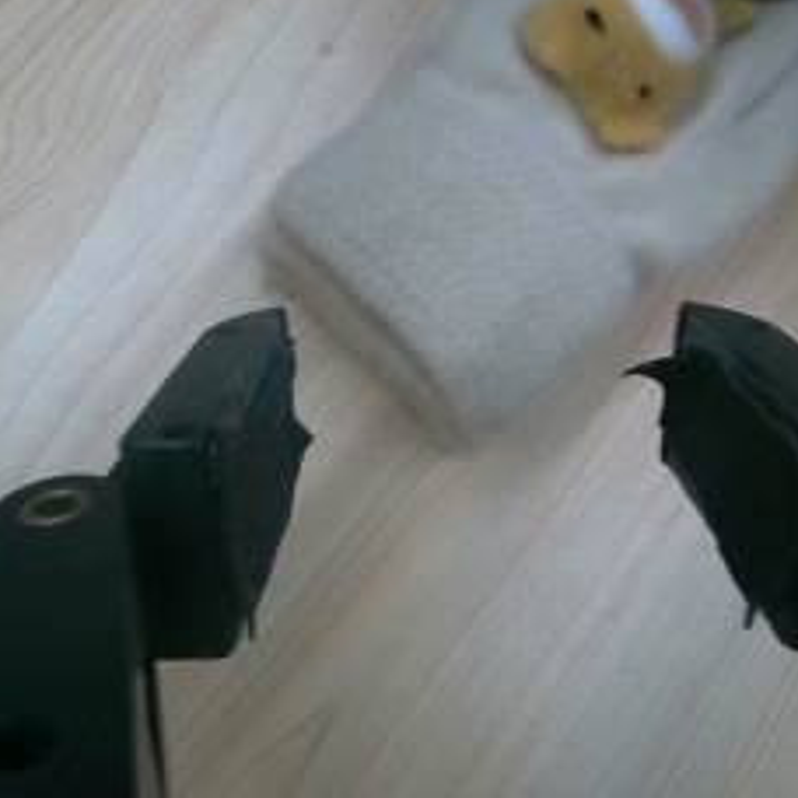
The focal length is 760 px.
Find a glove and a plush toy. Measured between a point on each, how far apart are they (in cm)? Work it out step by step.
Glove: at (474, 239), depth ≈ 15.8 cm
Plush toy: at (624, 33), depth ≈ 15.9 cm
Difference in the image plane ≈ 5.4 cm
Depth difference = 15.9 − 15.8 = 0.1 cm
Straight-line distance = √(difference in the image plane² + depth difference²) = √(5.4² + 0.1²) = 5.4 cm
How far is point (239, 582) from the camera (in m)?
0.083
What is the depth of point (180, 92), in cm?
20.3
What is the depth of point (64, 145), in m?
0.195
